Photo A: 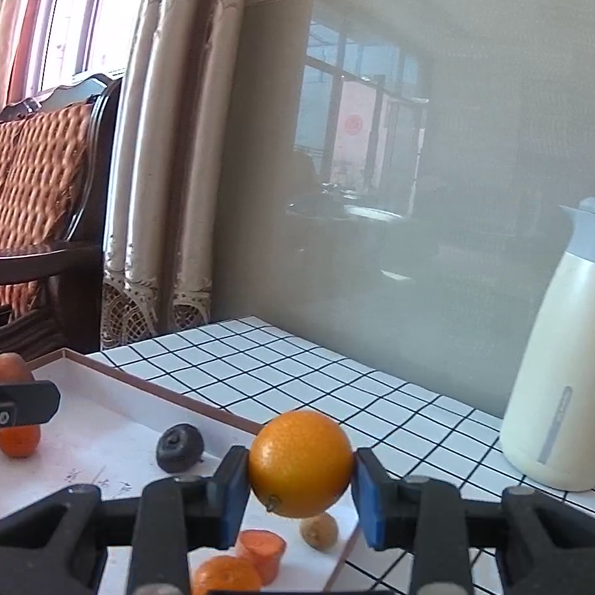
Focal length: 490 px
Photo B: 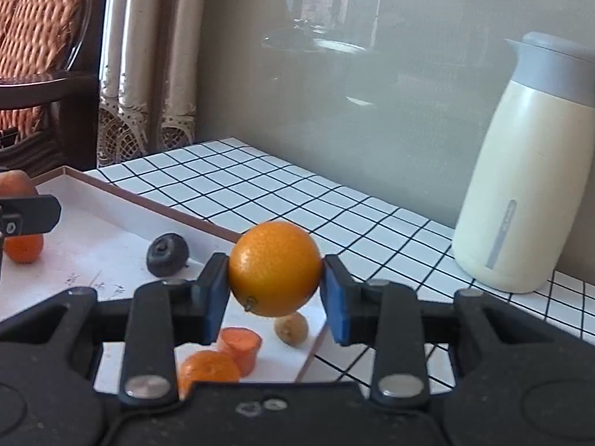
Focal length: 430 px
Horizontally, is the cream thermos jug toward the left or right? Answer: right
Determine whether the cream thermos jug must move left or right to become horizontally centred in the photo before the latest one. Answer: left
